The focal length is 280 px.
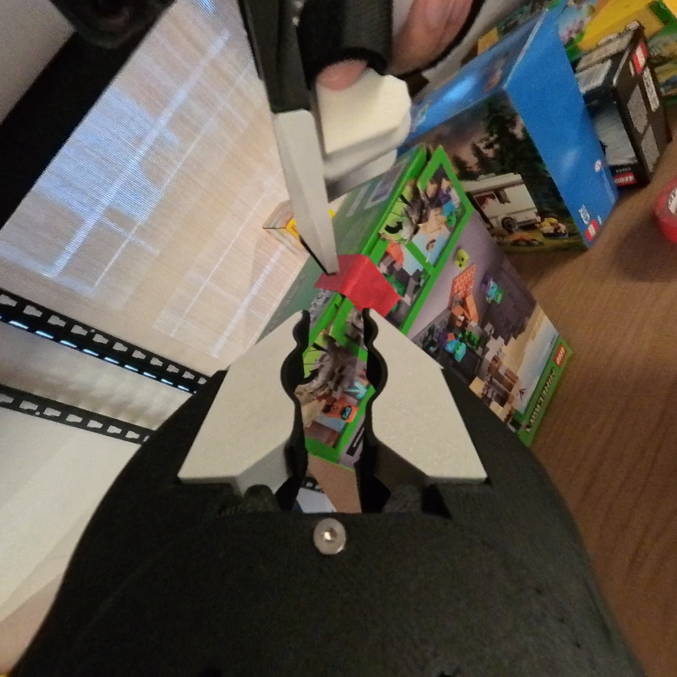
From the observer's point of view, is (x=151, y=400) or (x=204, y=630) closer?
(x=204, y=630)

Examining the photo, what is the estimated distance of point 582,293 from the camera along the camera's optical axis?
1.038 ft

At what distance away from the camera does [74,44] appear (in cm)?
39.2

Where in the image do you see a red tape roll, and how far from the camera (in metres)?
[668, 216], 0.269 metres

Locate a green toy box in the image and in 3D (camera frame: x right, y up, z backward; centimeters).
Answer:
(494, 329), at (12.4, 0.7, -22.5)

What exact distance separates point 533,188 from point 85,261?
0.627 meters

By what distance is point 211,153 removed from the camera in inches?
19.95

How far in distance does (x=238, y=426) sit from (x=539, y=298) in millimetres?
396

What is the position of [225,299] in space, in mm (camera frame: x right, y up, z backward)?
(-225, 77, -563)

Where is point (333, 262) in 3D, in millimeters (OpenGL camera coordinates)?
(-3, 37, -137)

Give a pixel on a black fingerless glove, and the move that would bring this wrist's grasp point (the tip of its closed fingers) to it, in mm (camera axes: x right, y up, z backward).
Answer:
(366,36), offset (11, 94, 51)

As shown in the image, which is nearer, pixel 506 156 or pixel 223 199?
pixel 506 156

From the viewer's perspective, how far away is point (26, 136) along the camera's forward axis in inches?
15.32

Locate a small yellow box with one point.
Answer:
[289,227]

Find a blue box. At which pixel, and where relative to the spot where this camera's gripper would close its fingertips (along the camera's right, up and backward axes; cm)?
[549, 110], offset (18.7, 18.8, -9.9)

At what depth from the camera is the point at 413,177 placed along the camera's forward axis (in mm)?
163

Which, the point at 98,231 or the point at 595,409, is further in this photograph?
the point at 98,231

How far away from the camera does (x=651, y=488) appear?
0.212 meters

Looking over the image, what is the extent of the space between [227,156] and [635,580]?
2.374ft

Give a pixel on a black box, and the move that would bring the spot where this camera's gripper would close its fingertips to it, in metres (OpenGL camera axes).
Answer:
(641, 110), offset (0.298, 0.210, -0.126)

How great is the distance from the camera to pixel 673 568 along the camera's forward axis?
189 millimetres

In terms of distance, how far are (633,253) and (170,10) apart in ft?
2.398

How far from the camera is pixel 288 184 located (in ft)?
0.403
